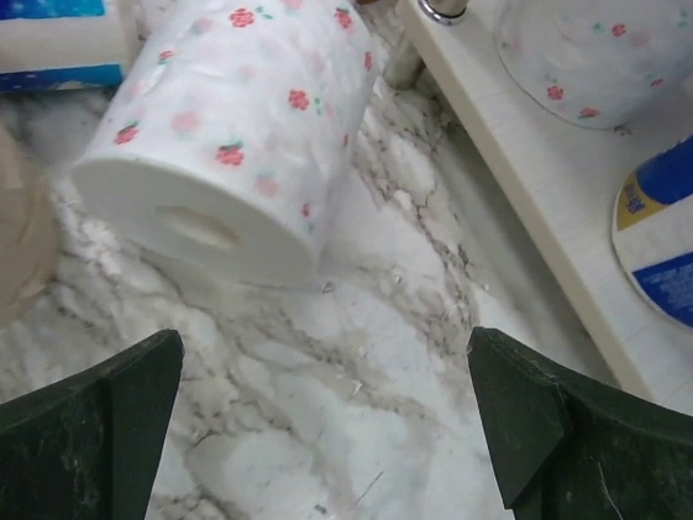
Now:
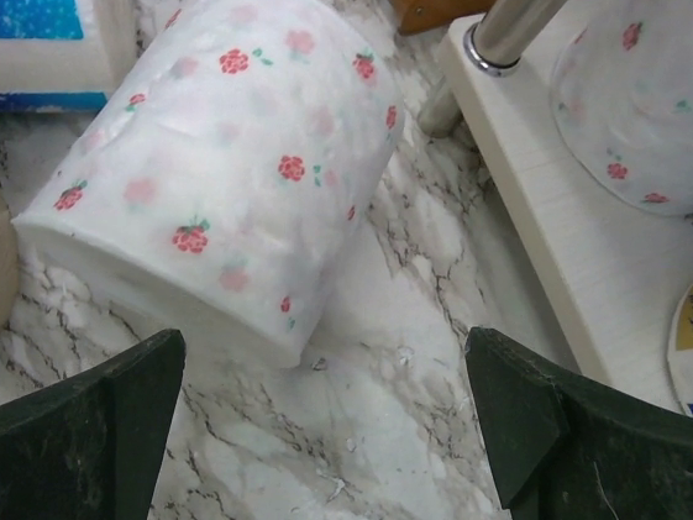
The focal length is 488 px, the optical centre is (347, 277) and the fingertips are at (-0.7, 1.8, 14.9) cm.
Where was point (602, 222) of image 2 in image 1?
[549, 137]
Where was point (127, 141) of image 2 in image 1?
[167, 85]
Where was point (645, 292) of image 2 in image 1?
[590, 190]
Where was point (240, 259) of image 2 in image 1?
[270, 170]
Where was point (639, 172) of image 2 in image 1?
[572, 90]
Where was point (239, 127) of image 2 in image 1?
[254, 68]
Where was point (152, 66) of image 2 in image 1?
[172, 28]
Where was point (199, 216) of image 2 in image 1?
[235, 138]
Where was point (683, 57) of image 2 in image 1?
out of view
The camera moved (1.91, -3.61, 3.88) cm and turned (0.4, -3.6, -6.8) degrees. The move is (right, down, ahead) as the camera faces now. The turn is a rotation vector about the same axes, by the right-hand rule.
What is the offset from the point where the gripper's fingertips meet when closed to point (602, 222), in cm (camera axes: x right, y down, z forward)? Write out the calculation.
In image 1: (549, 137)
Lens distortion: small
With the camera's turn undone = (549, 137) rotated by (-0.4, 3.6, 6.8) degrees = (601, 164)
Disparity in y = 164 - 222 = -58 px
Pixels from centre = 164 - 277 = -113 px
Depth = (focal length * move down - pixels from centre * move ahead) / disparity = (488 * (-3.61) - (-113) * 3.88) / (-58) = (-1761.68 - (-438.44)) / (-58) = -1323.24 / (-58) = 22.8 cm
Right of the camera = (x - centre x) * depth / focal length = (602 - 347) * 22.8 / 488 = 11.9 cm
Down from the camera = (y - centre y) * depth / focal length = (222 - 277) * 22.8 / 488 = -2.6 cm
From the fingertips = (right, down, depth) - fingertips = (11.9, -2.6, 22.8) - (-0.7, 1.8, 14.9) = (12.6, -4.4, 7.9) cm
If I closed now, would that point be between the fingertips? no
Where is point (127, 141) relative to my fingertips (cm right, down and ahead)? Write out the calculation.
In image 1: (167, 85)
Lens distortion: small
With the camera's turn undone = (167, 85) rotated by (-0.4, 3.6, 6.8) degrees = (225, 75)
Disparity in x = 225 - 127 = 98 px
Pixels from centre = 225 - 347 = -122 px
Depth = (focal length * move right - pixels from centre * move ahead) / disparity = (488 * 1.91 - (-122) * 3.88) / 98 = (932.08 - (-473.36)) / 98 = 1405.44 / 98 = 14.3 cm
Right of the camera = (x - centre x) * depth / focal length = (127 - 347) * 14.3 / 488 = -6.4 cm
Down from the camera = (y - centre y) * depth / focal length = (141 - 277) * 14.3 / 488 = -4.0 cm
From the fingertips = (right, down, depth) - fingertips = (-6.4, -4.0, 14.3) - (-0.7, 1.8, 14.9) = (-5.7, -5.8, -0.6) cm
If I closed now, would that point be between the fingertips? no
